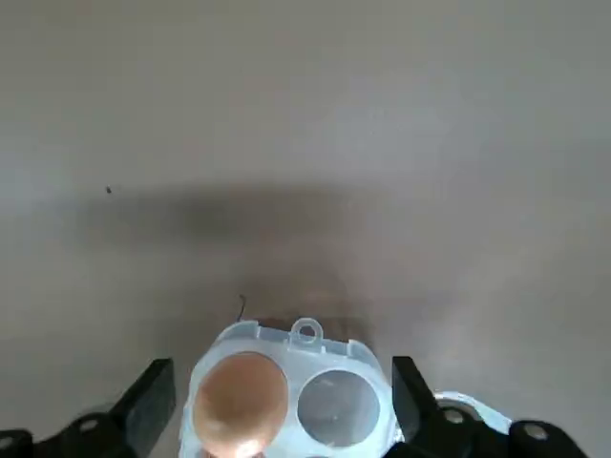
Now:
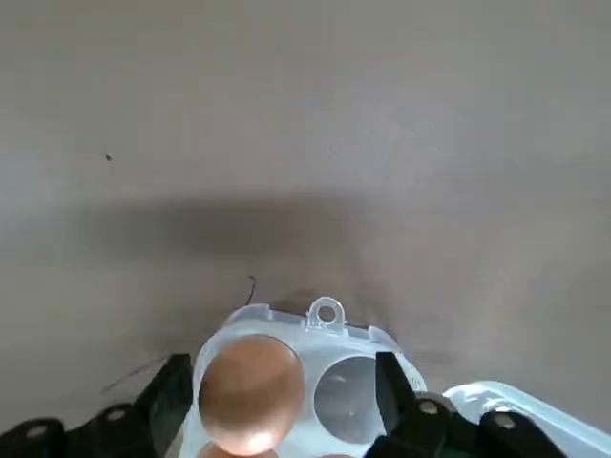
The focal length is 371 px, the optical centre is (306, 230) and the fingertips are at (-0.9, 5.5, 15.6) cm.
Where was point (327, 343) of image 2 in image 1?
[308, 359]
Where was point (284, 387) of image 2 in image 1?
[269, 399]
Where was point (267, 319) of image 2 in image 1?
[255, 337]
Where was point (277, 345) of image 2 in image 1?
[263, 361]
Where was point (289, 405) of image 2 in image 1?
[273, 415]
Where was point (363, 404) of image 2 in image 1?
[344, 410]
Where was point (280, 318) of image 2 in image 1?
[266, 337]
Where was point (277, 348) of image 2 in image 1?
[263, 363]
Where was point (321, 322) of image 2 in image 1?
[302, 340]
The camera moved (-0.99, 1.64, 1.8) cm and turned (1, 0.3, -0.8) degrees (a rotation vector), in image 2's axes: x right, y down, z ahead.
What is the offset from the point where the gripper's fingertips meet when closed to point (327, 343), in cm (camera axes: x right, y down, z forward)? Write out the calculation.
Same point in image 1: (308, 359)
Lens distortion: small
Corrected for the turn = (308, 359) rotated by (-1, -0.3, 0.8) degrees = (304, 366)
Disparity in x = 304 − 327 = -23 px
Pixels from centre = 304 − 306 = -2 px
Depth = (focal length × move right − pixels from centre × move ahead) / disparity = (371 × (-0.99) − (-2) × 1.8) / (-23) = (-367.29 − (-3.6)) / (-23) = -363.69 / (-23) = 15.8 cm
Right of the camera = (x − centre x) × depth / focal length = (327 − 306) × 15.8 / 371 = 0.9 cm
Down from the camera = (y − centre y) × depth / focal length = (343 − 230) × 15.8 / 371 = 4.8 cm
Offset = (right, down, depth) − fingertips = (0.9, 4.8, 15.8) − (-0.9, 5.5, 15.6) = (1.8, -0.7, 0.2) cm
Between the fingers? yes
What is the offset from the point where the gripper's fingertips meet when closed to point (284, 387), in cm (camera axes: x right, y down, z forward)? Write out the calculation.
Same point in image 1: (269, 399)
Lens distortion: small
Corrected for the turn = (269, 399) rotated by (-1, -0.3, 0.8) degrees = (264, 406)
Disparity in x = 264 − 284 = -20 px
Pixels from centre = 264 − 306 = -42 px
Depth = (focal length × move right − pixels from centre × move ahead) / disparity = (371 × (-0.99) − (-42) × 1.8) / (-20) = (-367.29 − (-75.6)) / (-20) = -291.69 / (-20) = 14.6 cm
Right of the camera = (x − centre x) × depth / focal length = (284 − 306) × 14.6 / 371 = -0.9 cm
Down from the camera = (y − centre y) × depth / focal length = (387 − 230) × 14.6 / 371 = 6.2 cm
Offset = (right, down, depth) − fingertips = (-0.9, 6.2, 14.6) − (-0.9, 5.5, 15.6) = (0.0, 0.7, -1.0) cm
Between the fingers? yes
